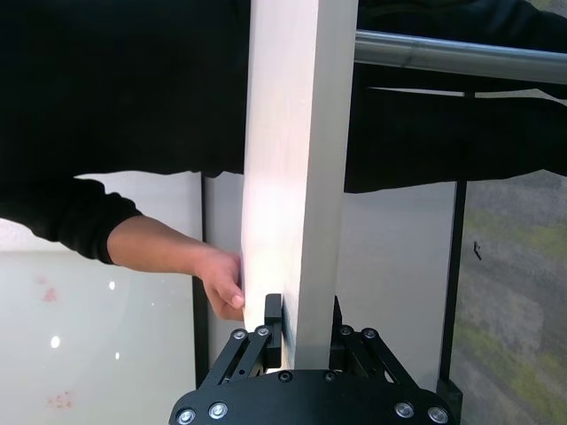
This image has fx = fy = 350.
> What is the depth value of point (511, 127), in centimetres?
62.2 centimetres
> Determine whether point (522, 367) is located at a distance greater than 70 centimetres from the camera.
Yes
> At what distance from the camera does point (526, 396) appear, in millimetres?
1043 millimetres
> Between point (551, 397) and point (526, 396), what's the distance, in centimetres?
9.8 centimetres
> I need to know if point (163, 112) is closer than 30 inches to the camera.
Yes
